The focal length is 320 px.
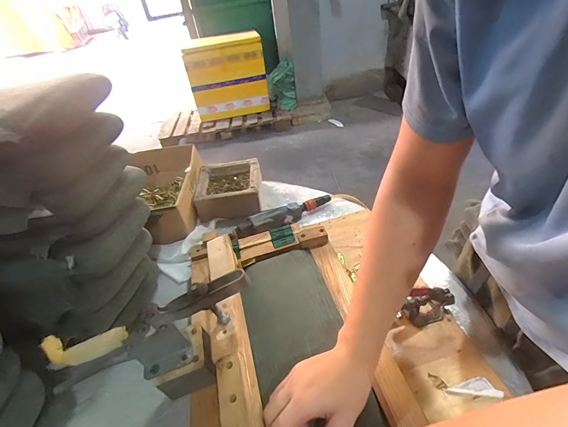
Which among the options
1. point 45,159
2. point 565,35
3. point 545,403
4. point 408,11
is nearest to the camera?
point 565,35

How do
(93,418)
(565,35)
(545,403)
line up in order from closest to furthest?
(565,35)
(545,403)
(93,418)

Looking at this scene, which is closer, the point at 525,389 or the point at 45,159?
the point at 45,159

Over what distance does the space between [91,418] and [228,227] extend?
1.484 ft

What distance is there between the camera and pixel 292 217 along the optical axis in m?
0.785

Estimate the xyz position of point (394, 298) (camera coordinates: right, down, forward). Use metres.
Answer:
(0.134, 0.104, 0.388)

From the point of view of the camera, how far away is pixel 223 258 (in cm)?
56.5

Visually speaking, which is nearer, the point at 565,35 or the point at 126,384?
the point at 565,35

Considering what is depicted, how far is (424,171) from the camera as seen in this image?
0.345 m

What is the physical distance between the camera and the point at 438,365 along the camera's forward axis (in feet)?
1.574

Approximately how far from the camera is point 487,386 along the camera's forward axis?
0.446m

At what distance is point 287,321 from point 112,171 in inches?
14.56

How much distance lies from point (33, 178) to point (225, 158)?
2.417 metres

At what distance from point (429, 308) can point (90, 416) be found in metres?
0.584

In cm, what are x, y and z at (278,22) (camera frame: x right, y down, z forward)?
(-4.0, -141.4, 237.3)

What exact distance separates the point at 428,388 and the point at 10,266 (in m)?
0.636

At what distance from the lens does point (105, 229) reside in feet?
1.685

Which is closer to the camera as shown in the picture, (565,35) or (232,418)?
(565,35)

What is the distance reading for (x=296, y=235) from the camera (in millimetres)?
667

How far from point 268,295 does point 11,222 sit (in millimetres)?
386

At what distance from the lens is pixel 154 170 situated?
3.267 feet

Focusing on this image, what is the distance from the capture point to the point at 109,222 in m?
0.517

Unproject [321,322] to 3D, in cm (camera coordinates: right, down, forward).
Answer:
(5.7, 16.8, 49.1)
